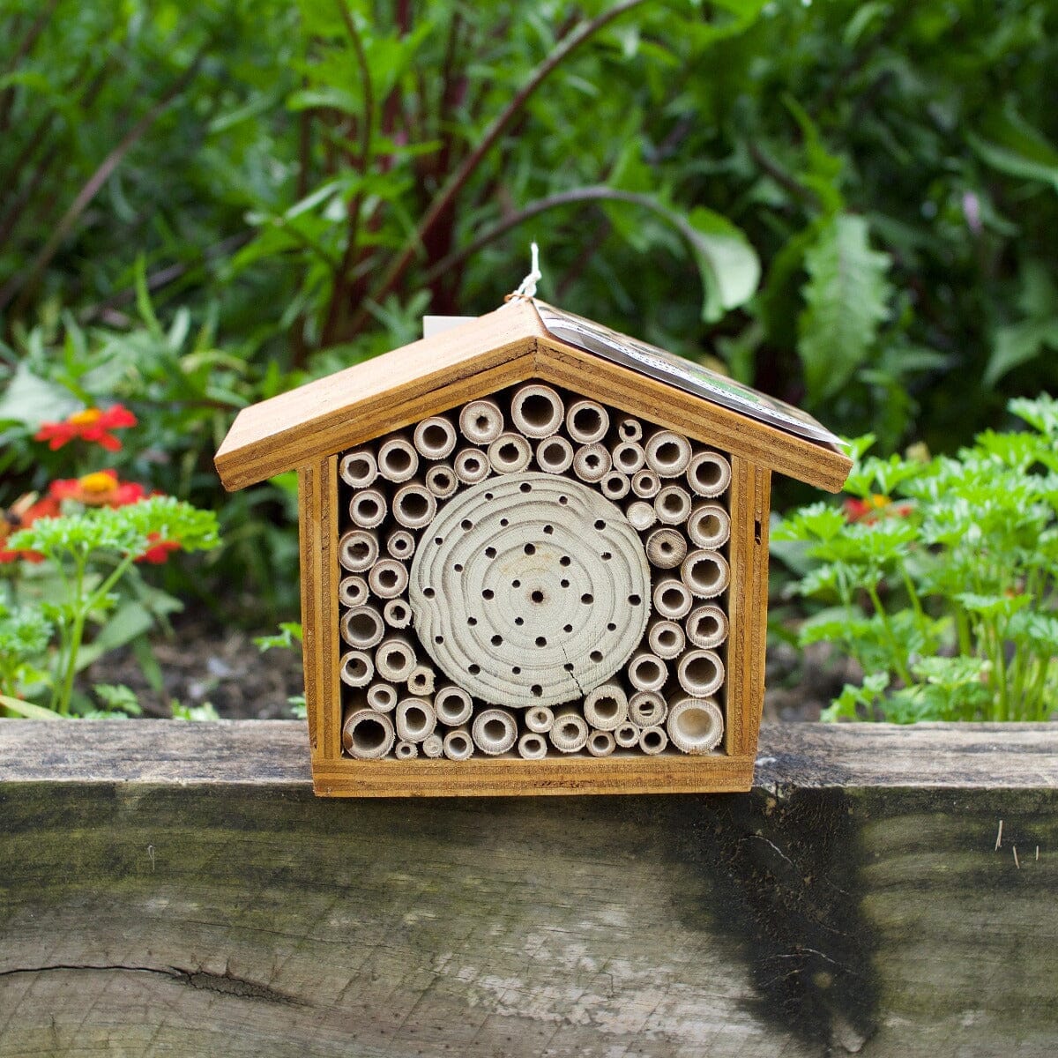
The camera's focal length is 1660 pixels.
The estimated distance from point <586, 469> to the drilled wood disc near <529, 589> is 4.0cm.
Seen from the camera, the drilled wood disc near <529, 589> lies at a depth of 50.1cm.
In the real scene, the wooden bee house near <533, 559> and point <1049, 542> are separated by 23.4cm, point to point.
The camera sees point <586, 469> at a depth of 49.5cm.
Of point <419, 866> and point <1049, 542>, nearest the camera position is point <419, 866>.
